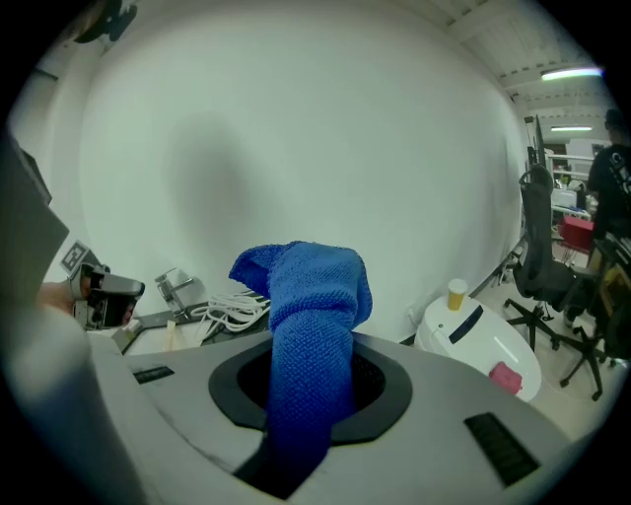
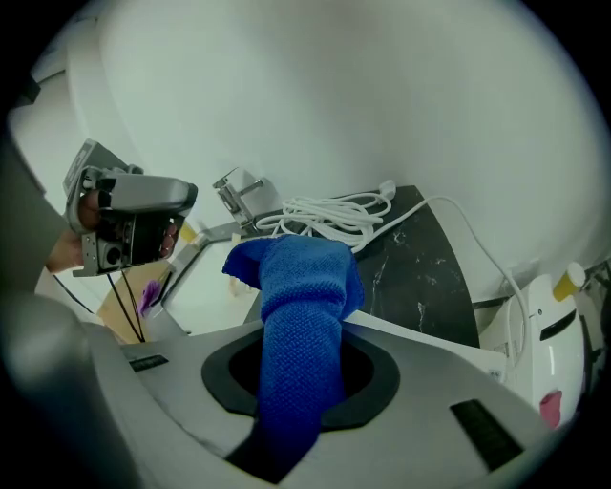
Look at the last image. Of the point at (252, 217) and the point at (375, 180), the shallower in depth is the point at (375, 180).
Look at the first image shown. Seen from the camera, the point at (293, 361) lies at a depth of 2.3 in.
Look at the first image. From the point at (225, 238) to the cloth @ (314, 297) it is 21.8 in.
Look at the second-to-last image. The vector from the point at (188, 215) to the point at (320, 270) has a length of 24.3 in.
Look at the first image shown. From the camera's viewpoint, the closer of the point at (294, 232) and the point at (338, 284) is the point at (338, 284).
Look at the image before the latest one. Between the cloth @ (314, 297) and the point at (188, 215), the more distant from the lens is the point at (188, 215).
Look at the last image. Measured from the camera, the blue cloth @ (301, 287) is 2.9 in away.
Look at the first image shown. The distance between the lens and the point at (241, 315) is 16.6 in.
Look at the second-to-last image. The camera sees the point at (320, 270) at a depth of 3.3 in.
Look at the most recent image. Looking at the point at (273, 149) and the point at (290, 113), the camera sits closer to the point at (290, 113).
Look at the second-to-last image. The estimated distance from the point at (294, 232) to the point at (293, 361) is 20.4 in.
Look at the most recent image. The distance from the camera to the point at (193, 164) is 17.2 in.
